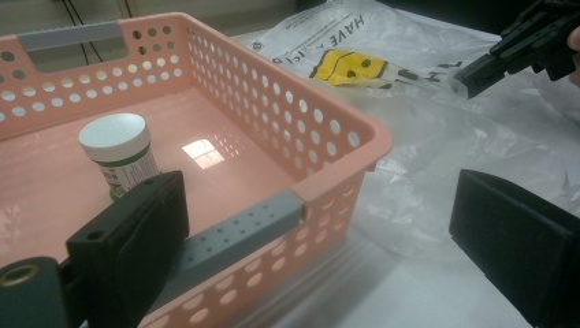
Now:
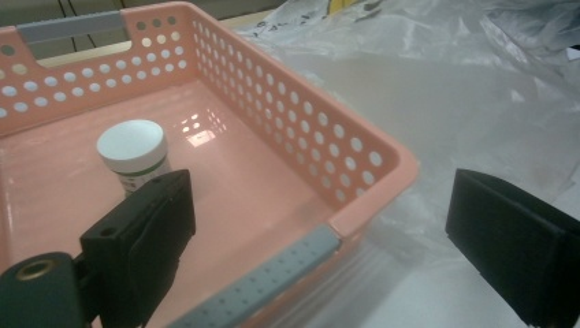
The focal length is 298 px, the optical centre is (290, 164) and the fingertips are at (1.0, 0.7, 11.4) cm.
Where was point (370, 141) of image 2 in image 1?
[347, 121]
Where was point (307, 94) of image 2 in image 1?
[287, 84]
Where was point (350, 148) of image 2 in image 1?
[330, 132]
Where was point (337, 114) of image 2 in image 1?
[315, 98]
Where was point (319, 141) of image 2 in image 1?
[301, 130]
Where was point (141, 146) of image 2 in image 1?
[122, 134]
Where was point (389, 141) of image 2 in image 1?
[365, 118]
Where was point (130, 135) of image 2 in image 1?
[112, 125]
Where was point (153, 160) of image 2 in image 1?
[135, 149]
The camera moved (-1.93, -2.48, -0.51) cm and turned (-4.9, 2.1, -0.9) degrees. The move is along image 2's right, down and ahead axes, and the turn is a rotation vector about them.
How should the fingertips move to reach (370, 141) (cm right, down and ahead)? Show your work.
In image 1: (347, 121)
Lens distortion: small
Without the rotation = (347, 121) rotated by (4.9, -2.1, 0.9) degrees = (337, 96)
Shift in y = 96 - 141 = -45 px
Pixels from centre = 96 - 164 = -68 px
Depth = (focal length × move down - pixels from centre × move ahead) / shift = (298 × (-2.48) - (-68) × (-0.51)) / (-45) = (-739.04 - 34.68) / (-45) = -773.72 / (-45) = 17.2 cm
Right of the camera = (x - centre x) × depth / focal length = (370 - 290) × 17.2 / 298 = 4.6 cm
Down from the camera = (y - centre y) × depth / focal length = (141 - 164) × 17.2 / 298 = -1.3 cm
Offset = (right, down, depth) - fingertips = (4.6, -1.3, 17.2) - (1.0, 0.7, 11.4) = (3.6, -2.0, 5.8) cm
Between the fingers? no
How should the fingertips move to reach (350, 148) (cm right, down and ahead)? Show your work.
In image 1: (330, 132)
Lens distortion: small
Without the rotation = (330, 132) rotated by (4.9, -2.1, 0.9) degrees = (320, 107)
Shift in y = 107 - 148 = -41 px
Pixels from centre = 107 - 164 = -57 px
Depth = (focal length × move down - pixels from centre × move ahead) / shift = (298 × (-2.48) - (-57) × (-0.51)) / (-41) = (-739.04 - 29.07) / (-41) = -768.11 / (-41) = 18.7 cm
Right of the camera = (x - centre x) × depth / focal length = (350 - 290) × 18.7 / 298 = 3.8 cm
Down from the camera = (y - centre y) × depth / focal length = (148 - 164) × 18.7 / 298 = -1.0 cm
Offset = (right, down, depth) - fingertips = (3.8, -1.0, 18.7) - (1.0, 0.7, 11.4) = (2.8, -1.7, 7.3) cm
Between the fingers? no
